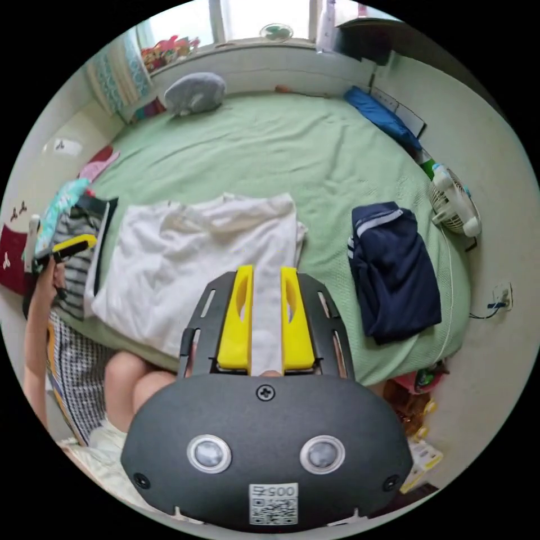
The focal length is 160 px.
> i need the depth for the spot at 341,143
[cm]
roughly 47.0cm
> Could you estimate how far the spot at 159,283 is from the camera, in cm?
roughly 33.4cm
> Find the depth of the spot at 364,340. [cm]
roughly 29.6cm
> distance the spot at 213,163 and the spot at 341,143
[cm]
roughly 50.4cm
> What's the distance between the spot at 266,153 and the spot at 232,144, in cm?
roughly 17.3cm
